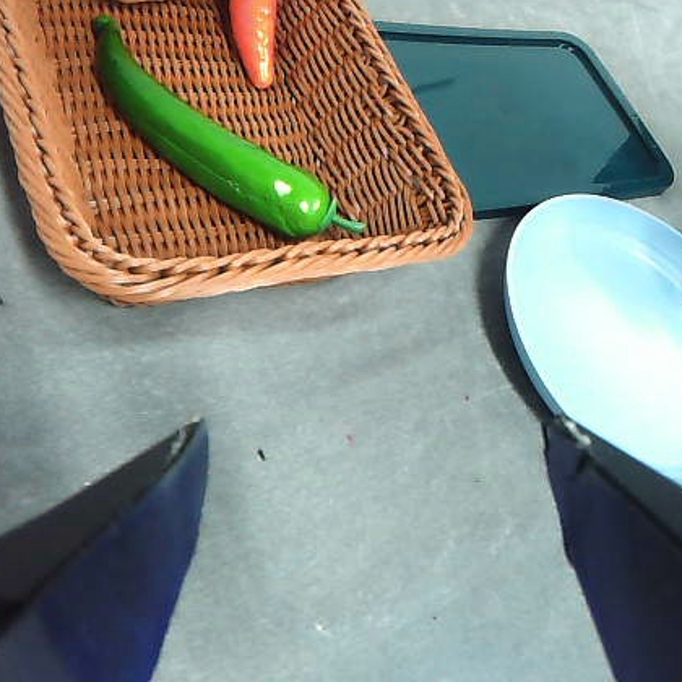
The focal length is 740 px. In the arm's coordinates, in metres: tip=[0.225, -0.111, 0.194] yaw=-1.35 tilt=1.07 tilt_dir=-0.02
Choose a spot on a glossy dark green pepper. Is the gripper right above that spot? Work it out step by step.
Glossy dark green pepper: at (283, 195)
Where the gripper would land: (180, 680)
Offset right in the picture ≈ 0.007 m
Offset up in the picture ≈ 0.190 m
Picture right, in the arm's axes = (cos(yaw), sin(yaw)) = (cos(-1.35), sin(-1.35)) = (0.219, -0.976)
Picture up, in the arm's axes = (-sin(yaw), cos(yaw)) = (0.976, 0.219)
Move = offset right × picture right + offset up × picture up = 0.007 × (0.219, -0.976) + 0.190 × (0.976, 0.219) = (0.187, 0.035) m
New position = tip + move = (0.225, -0.111) + (0.187, 0.035) = (0.412, -0.076) m
Distance to move = √(0.187² + 0.035²) = 0.190 m
Lined up (within 0.02 m)? 0.190 ≥ 0.02, so no
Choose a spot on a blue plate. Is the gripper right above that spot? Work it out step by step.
Blue plate: at (677, 382)
Where the gripper would land: (180, 680)
Offset right in the picture ≈ 0.270 m
Offset up in the picture ≈ 0.178 m
Picture right, in the arm's axes = (cos(yaw), sin(yaw)) = (cos(-1.35), sin(-1.35)) = (0.219, -0.976)
Picture up, in the arm's axes = (-sin(yaw), cos(yaw)) = (0.976, 0.219)
Move = offset right × picture right + offset up × picture up = 0.270 × (0.219, -0.976) + 0.178 × (0.976, 0.219) = (0.233, -0.225) m
New position = tip + move = (0.225, -0.111) + (0.233, -0.225) = (0.458, -0.336) m
Distance to move = √(0.233² + (-0.225)²) = 0.324 m
Lined up (within 0.02 m)? 0.324 ≥ 0.02, so no
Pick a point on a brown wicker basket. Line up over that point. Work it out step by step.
Brown wicker basket: at (143, 236)
Where the gripper would land: (180, 680)
Offset right in the picture ≈ -0.048 m
Offset up in the picture ≈ 0.171 m
Picture right, in the arm's axes = (cos(yaw), sin(yaw)) = (cos(-1.35), sin(-1.35)) = (0.219, -0.976)
Picture up, in the arm's axes = (-sin(yaw), cos(yaw)) = (0.976, 0.219)
Move = offset right × picture right + offset up × picture up = -0.048 × (0.219, -0.976) + 0.171 × (0.976, 0.219) = (0.156, 0.084) m
New position = tip + move = (0.225, -0.111) + (0.156, 0.084) = (0.381, -0.027) m
Distance to move = √(0.156² + 0.084²) = 0.177 m
Lined up to begin with (within 0.02 m)? 0.177 ≥ 0.02, so no
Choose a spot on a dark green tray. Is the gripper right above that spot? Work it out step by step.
Dark green tray: at (533, 120)
Where the gripper would land: (180, 680)
Offset right in the picture ≈ 0.190 m
Offset up in the picture ≈ 0.370 m
Picture right, in the arm's axes = (cos(yaw), sin(yaw)) = (cos(-1.35), sin(-1.35)) = (0.219, -0.976)
Picture up, in the arm's axes = (-sin(yaw), cos(yaw)) = (0.976, 0.219)
Move = offset right × picture right + offset up × picture up = 0.190 × (0.219, -0.976) + 0.370 × (0.976, 0.219) = (0.403, -0.104) m
New position = tip + move = (0.225, -0.111) + (0.403, -0.104) = (0.628, -0.215) m
Distance to move = √(0.403² + (-0.104)²) = 0.416 m
Lined up (within 0.02 m)? 0.416 ≥ 0.02, so no
